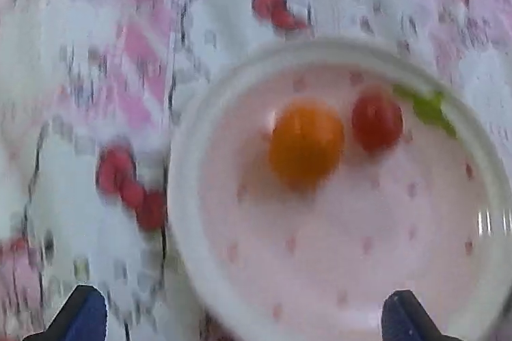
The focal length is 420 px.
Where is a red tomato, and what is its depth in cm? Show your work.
Location: (376, 122)
Edges: (370, 88), (383, 152)
Apparent size = sqrt((383 - 370)^2 + (152 - 88)^2) = 65 px
Physical size: about 3.7 cm
Distance from the camera = focal length * physical size / apparent size = 420 * 3.7 / 65 = 23.9 cm
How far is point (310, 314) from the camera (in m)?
0.197
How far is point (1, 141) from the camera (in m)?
0.192
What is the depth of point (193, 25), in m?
0.245
